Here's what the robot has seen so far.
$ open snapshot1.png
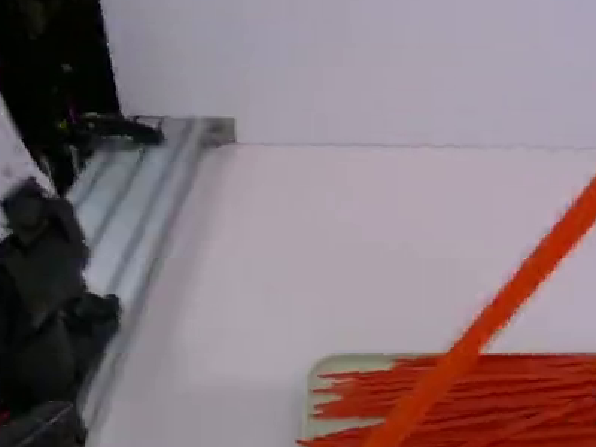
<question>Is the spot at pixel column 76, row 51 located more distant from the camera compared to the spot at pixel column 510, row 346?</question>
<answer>yes</answer>
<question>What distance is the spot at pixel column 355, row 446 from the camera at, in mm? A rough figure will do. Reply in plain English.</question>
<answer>From where the picture was taken, the spot at pixel column 355, row 446 is about 438 mm away.</answer>
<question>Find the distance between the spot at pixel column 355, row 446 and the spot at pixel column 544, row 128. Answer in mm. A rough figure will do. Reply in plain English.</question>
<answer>From the spot at pixel column 355, row 446 to the spot at pixel column 544, row 128 it is 578 mm.</answer>
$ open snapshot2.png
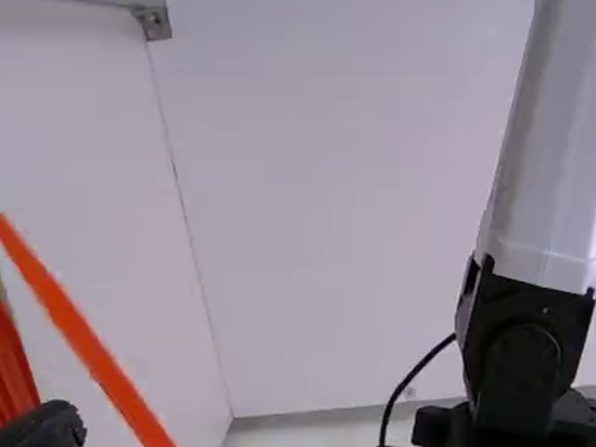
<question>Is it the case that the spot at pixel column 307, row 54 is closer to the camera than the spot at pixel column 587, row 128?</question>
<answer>no</answer>
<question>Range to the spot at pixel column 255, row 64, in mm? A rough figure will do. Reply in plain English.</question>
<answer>In this image, the depth of the spot at pixel column 255, row 64 is roughly 814 mm.</answer>
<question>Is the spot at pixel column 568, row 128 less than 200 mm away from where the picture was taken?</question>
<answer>no</answer>
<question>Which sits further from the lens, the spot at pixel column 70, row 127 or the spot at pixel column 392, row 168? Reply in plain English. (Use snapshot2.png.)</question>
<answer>Between the spot at pixel column 392, row 168 and the spot at pixel column 70, row 127, the greater distance from the camera belongs to the spot at pixel column 392, row 168.</answer>
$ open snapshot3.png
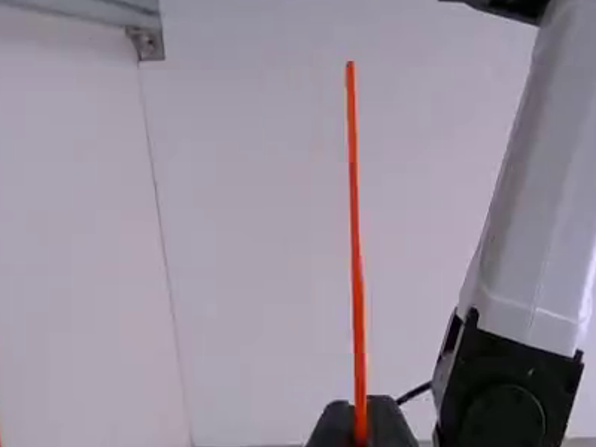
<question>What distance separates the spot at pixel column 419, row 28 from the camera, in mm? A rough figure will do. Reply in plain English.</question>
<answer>The camera depth at the spot at pixel column 419, row 28 is 769 mm.</answer>
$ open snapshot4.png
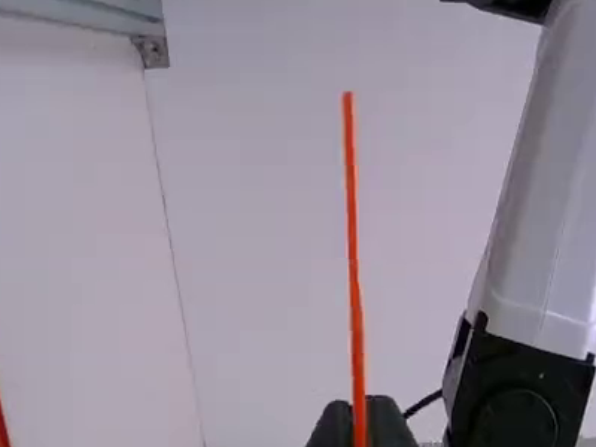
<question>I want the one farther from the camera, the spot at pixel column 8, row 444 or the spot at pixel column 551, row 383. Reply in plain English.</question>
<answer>Between the spot at pixel column 8, row 444 and the spot at pixel column 551, row 383, the one lying at greater depth is the spot at pixel column 8, row 444.</answer>
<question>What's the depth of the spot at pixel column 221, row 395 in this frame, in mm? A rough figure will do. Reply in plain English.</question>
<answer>Judging by eye, the spot at pixel column 221, row 395 is 940 mm from the camera.</answer>
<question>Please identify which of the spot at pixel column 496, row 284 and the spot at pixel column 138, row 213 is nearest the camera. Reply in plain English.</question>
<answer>In the comparison between the spot at pixel column 496, row 284 and the spot at pixel column 138, row 213, the closer to the camera is the spot at pixel column 496, row 284.</answer>
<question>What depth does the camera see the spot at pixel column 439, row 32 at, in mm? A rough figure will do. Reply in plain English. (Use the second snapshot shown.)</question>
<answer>The estimated depth of the spot at pixel column 439, row 32 from the camera is 765 mm.</answer>
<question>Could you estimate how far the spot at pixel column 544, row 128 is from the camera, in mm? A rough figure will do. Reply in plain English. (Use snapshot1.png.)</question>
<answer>The z-distance from the camera to the spot at pixel column 544, row 128 is 815 mm.</answer>
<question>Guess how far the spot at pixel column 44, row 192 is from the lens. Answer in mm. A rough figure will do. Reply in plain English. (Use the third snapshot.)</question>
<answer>The spot at pixel column 44, row 192 lies at roughly 598 mm from the camera.</answer>
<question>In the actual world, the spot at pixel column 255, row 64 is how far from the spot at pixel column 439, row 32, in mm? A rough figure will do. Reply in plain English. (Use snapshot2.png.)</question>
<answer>The segment joining the spot at pixel column 255, row 64 and the spot at pixel column 439, row 32 has a length of 256 mm.</answer>
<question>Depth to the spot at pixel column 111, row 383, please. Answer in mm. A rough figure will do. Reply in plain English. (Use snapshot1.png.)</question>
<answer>The camera depth at the spot at pixel column 111, row 383 is 493 mm.</answer>
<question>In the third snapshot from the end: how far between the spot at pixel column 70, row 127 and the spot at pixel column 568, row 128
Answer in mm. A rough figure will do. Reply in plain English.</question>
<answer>The Euclidean distance from the spot at pixel column 70, row 127 to the spot at pixel column 568, row 128 measures 510 mm.</answer>
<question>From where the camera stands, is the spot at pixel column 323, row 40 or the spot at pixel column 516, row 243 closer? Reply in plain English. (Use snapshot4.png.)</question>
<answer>Looking at the spot at pixel column 323, row 40 and the spot at pixel column 516, row 243, what sits nearer the lens is the spot at pixel column 516, row 243.</answer>
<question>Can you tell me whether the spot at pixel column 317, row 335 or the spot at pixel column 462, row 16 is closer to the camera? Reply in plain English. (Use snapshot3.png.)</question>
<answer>Measured from the camera, the closer of the spot at pixel column 317, row 335 and the spot at pixel column 462, row 16 is the spot at pixel column 462, row 16.</answer>
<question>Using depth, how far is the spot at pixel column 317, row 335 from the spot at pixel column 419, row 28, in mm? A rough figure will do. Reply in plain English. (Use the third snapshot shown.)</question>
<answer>In the real scene, the spot at pixel column 317, row 335 and the spot at pixel column 419, row 28 are separated by 470 mm, point to point.</answer>
